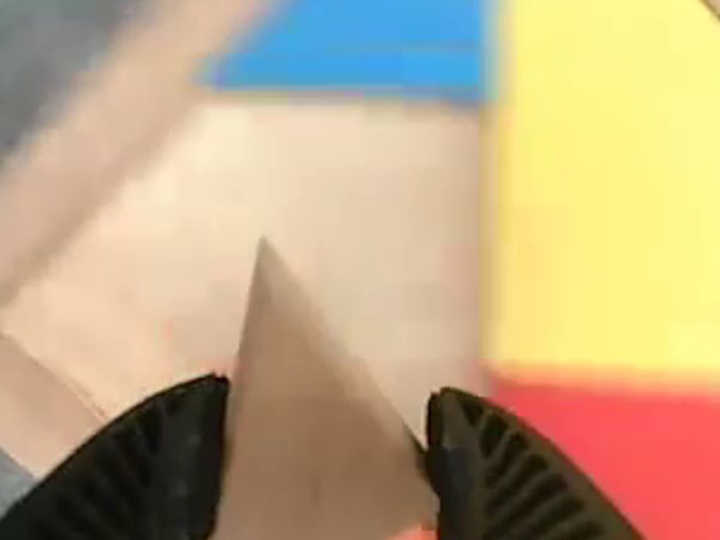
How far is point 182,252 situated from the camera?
0.487ft

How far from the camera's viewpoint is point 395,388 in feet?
0.515

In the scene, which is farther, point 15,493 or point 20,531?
point 15,493

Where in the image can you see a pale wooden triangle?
(304, 462)

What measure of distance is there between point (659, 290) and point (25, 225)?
8.4 cm

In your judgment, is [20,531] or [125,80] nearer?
[20,531]

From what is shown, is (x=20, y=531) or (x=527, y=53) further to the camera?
(x=527, y=53)

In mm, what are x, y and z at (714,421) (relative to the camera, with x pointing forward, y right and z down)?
(147, 48, 21)

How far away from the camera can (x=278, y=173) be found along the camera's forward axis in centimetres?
14.2

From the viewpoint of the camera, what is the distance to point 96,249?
149 mm

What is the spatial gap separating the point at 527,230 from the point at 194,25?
4.8cm

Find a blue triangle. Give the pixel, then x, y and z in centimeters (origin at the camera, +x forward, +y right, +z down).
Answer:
(376, 5), at (12.4, 0.2, -3.1)

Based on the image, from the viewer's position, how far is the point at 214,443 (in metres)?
0.116

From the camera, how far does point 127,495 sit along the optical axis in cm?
10.4

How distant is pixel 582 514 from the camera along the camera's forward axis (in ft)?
0.340

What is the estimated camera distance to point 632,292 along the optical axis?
138 millimetres

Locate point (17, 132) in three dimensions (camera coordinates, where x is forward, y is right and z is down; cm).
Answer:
(14.4, -4.5, -1.8)

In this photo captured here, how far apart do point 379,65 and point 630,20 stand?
0.030m

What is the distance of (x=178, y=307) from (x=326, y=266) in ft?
0.073

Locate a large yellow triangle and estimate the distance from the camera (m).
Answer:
[675,199], 0.132 m
